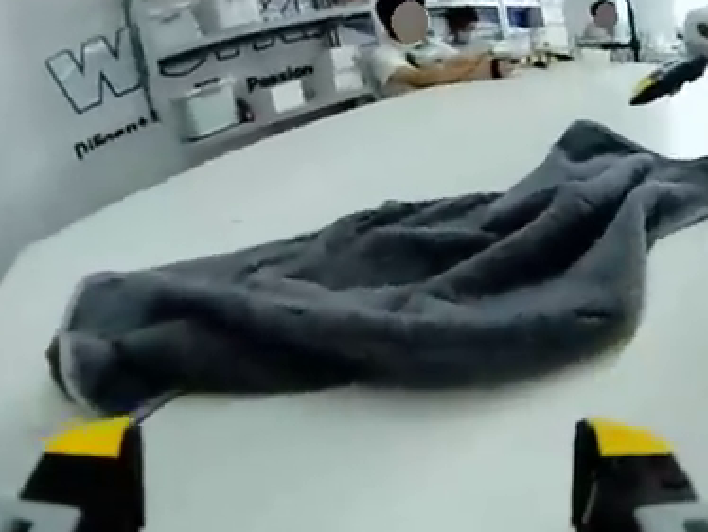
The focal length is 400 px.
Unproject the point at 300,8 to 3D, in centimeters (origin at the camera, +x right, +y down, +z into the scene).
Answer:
(-46.4, -207.5, 273.0)

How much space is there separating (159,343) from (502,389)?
20.9cm

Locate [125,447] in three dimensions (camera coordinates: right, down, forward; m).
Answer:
(-0.062, 0.050, 0.088)

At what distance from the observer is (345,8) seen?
2.209 metres

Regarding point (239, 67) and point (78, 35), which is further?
point (239, 67)

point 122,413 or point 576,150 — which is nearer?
point 122,413

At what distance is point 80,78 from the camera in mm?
1944

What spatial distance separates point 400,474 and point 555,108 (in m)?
0.774

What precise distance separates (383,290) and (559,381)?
0.127 meters

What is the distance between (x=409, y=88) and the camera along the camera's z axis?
5.189 ft

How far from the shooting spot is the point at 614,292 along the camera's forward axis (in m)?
0.193

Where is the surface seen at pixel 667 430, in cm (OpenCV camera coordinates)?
(14.5, 8.0, 13.1)

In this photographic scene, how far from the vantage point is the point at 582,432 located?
0.088m

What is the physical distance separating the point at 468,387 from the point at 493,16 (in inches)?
163.12

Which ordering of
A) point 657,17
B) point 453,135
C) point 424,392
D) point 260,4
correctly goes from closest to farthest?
point 424,392
point 453,135
point 260,4
point 657,17

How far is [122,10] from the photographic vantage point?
1936 mm

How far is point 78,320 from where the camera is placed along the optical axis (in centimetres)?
31.7

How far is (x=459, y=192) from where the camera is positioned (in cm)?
42.2

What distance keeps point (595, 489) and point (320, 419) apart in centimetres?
16.3

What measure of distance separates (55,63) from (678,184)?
298.8 cm

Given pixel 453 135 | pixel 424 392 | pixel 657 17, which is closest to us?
pixel 424 392

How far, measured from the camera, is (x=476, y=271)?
0.785 ft

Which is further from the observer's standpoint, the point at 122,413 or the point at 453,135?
the point at 453,135
